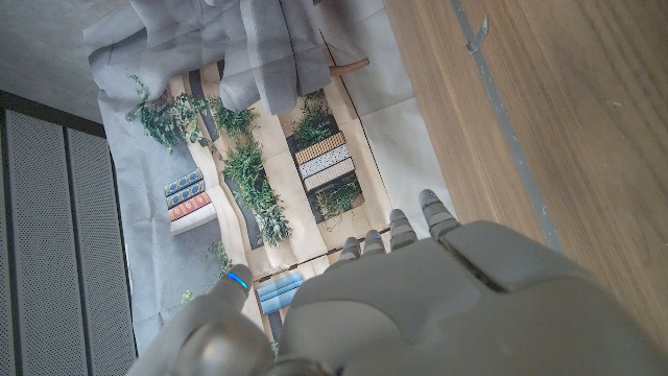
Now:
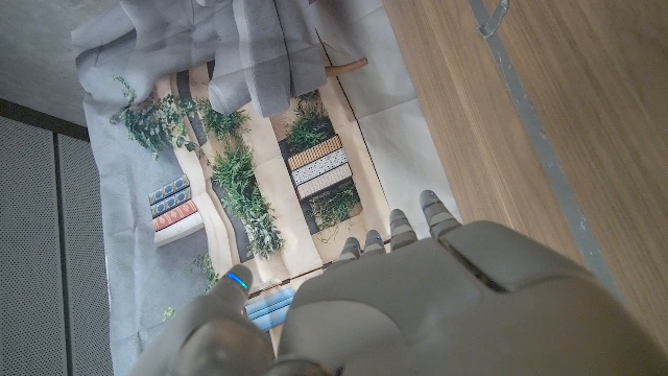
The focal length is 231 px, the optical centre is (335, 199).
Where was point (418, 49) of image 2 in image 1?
[415, 53]
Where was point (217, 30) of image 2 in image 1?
[225, 30]
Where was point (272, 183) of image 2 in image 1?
[281, 176]
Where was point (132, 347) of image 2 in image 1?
[154, 326]
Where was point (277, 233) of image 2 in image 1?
[285, 222]
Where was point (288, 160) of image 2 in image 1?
[295, 155]
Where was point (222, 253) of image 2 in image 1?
[235, 241]
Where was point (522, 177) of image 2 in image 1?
[501, 171]
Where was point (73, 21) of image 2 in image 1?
[84, 19]
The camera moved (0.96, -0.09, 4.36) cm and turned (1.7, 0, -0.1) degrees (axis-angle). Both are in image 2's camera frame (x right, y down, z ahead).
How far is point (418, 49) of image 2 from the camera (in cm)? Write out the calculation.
In image 1: (415, 53)
Lens distortion: small, but non-square pixels can throw off triangulation
Depth by eye ≈ 41.2 cm
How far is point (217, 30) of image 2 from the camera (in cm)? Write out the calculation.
In image 1: (225, 30)
Lens distortion: small, but non-square pixels can throw off triangulation
Depth by eye ≈ 63.8 cm
